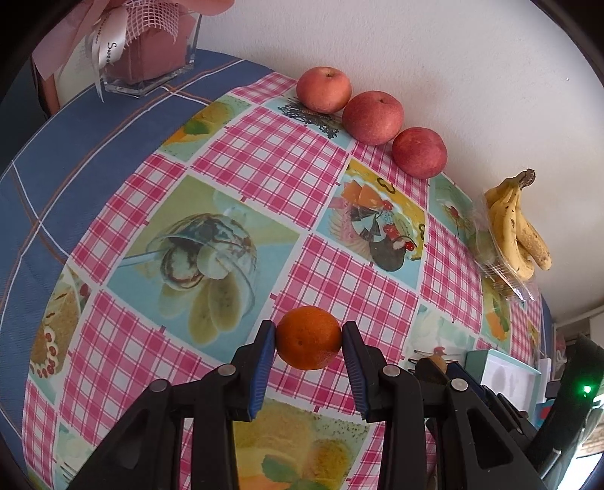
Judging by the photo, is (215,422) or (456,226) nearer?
(215,422)

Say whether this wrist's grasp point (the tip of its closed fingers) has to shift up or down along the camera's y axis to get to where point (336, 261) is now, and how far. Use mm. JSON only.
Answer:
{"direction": "up", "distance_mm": 38}

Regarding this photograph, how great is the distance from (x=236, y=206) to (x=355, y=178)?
12.5 centimetres

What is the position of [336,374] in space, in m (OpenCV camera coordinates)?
(0.023, 0.083, 0.161)

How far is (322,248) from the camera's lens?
18.8 cm

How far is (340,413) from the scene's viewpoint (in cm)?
15.1

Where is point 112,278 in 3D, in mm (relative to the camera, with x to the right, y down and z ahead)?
(-141, 10, 125)

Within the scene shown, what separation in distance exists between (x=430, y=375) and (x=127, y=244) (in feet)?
0.832

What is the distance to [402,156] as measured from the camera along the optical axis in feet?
0.830

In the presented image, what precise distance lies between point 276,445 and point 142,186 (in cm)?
23.1

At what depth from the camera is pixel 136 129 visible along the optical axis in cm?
16.6

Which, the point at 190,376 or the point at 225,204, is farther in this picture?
the point at 225,204

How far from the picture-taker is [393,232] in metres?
0.219

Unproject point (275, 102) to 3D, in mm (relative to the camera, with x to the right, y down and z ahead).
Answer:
(-38, -202, 234)

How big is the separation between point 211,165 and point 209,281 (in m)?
0.104

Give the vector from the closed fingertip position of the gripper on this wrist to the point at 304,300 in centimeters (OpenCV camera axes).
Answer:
(-0.1, -0.9, 4.0)

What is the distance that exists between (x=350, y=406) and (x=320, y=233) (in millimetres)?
144

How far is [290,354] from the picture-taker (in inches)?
4.30

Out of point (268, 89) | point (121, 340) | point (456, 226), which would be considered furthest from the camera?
point (456, 226)

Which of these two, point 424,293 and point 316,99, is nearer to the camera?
point 424,293

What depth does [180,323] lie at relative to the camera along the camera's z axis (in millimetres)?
136

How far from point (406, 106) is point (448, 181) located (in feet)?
0.467

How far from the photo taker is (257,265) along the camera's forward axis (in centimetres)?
16.8

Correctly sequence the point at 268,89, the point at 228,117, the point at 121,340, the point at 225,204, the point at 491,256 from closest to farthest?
the point at 121,340
the point at 225,204
the point at 228,117
the point at 491,256
the point at 268,89

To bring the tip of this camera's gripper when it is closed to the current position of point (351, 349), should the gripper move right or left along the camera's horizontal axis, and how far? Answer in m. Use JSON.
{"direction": "right", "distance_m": 0.020}

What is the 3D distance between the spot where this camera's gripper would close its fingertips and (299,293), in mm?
43

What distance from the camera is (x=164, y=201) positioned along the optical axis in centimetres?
15.7
